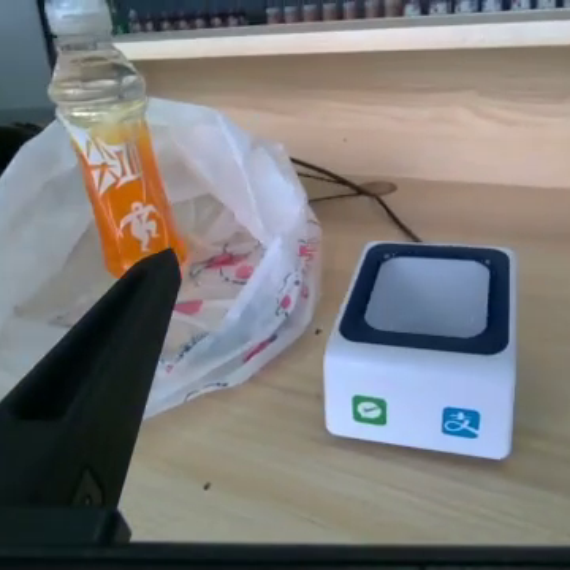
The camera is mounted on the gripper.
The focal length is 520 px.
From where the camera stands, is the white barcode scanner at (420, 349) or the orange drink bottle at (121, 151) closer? The closer one is the white barcode scanner.
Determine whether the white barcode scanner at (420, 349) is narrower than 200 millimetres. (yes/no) Yes
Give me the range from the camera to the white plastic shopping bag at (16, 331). I'd say 391 millimetres.
